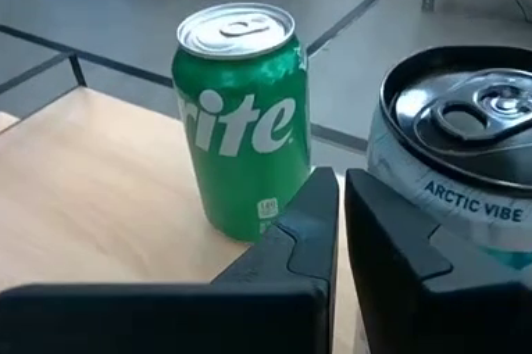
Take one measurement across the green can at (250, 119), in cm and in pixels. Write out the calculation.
Real span ≈ 5.8 cm
Edge pixels: (187, 133), (307, 108)
Span in pixels = √((307 - 187)² + (133 - 108)²) = 123 px
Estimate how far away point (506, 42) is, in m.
2.411
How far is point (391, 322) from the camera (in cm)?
7.0
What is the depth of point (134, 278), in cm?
24.3
